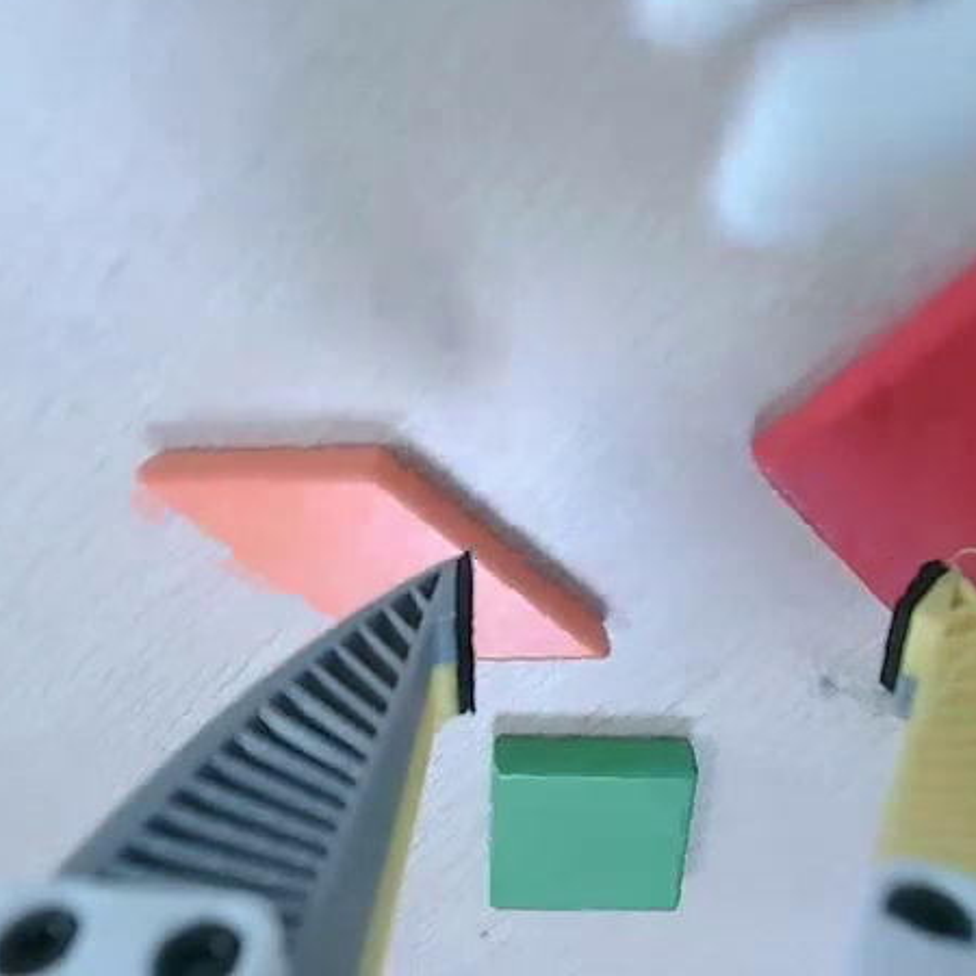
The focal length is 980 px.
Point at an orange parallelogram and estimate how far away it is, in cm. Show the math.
Pixel: (363, 532)
Edges: (140, 470), (595, 596)
Span in the image = sqrt((595 - 140)^2 + (596 - 470)^2) = 472 px
Real span ≈ 6.9 cm
Distance = focal length * real span / span in the image = 980 * 6.9 / 472 = 14.3 cm
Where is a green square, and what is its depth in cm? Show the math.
Pixel: (591, 820)
Edges: (491, 812), (693, 817)
Span in the image = sqrt((693 - 491)^2 + (817 - 812)^2) = 202 px
Real span ≈ 3.3 cm
Distance = focal length * real span / span in the image = 980 * 3.3 / 202 = 16.0 cm
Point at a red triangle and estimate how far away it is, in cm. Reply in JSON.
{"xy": [970, 458], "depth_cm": 14.0}
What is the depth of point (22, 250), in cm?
12.4
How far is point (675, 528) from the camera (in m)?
0.148
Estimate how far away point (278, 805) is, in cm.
8.6
